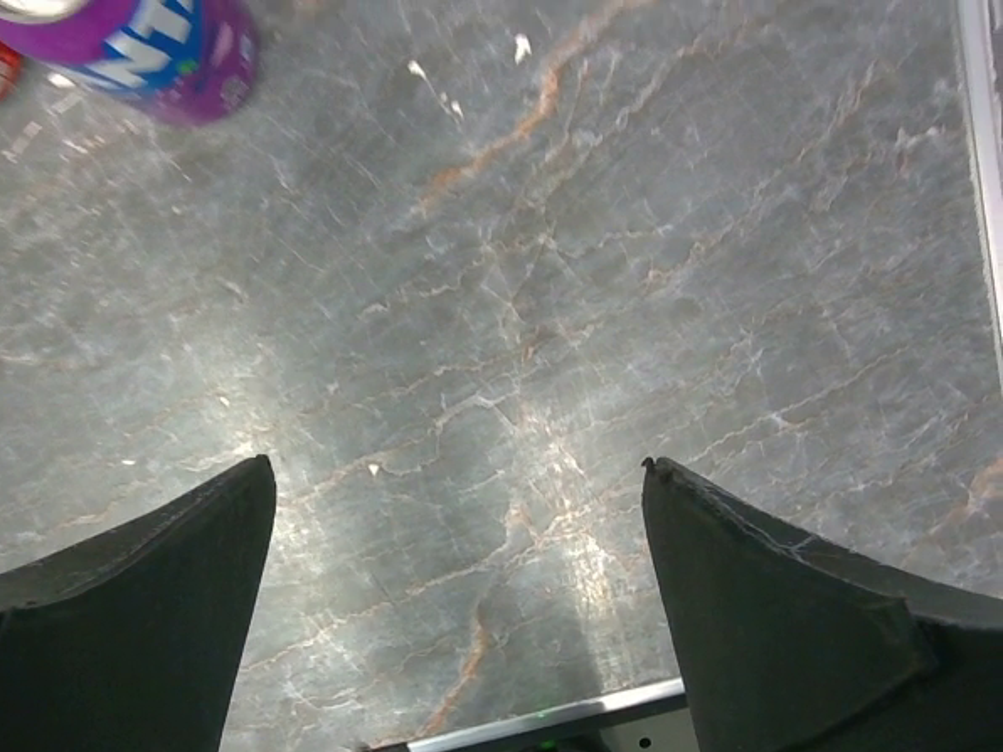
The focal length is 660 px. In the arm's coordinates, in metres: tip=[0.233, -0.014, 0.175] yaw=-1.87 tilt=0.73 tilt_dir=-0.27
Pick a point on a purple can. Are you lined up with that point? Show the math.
Purple can: at (174, 59)
Spot straight below the gripper: (466, 386)
Gap right in the picture ≈ -0.100 m
Gap up in the picture ≈ 0.123 m
Picture right, in the arm's axes = (cos(yaw), sin(yaw)) = (cos(-1.87), sin(-1.87)) = (-0.295, -0.956)
Picture up, in the arm's axes = (-sin(yaw), cos(yaw)) = (0.956, -0.295)
Move = gap right · picture right + gap up · picture up = -0.100 · (-0.295, -0.956) + 0.123 · (0.956, -0.295) = (0.147, 0.059) m
New position = tip + move = (0.233, -0.014) + (0.147, 0.059) = (0.380, 0.045) m
Distance to move = √(0.147² + 0.059²) = 0.158 m
Lined up (within 0.02 m)? 0.158 ≥ 0.02, so no
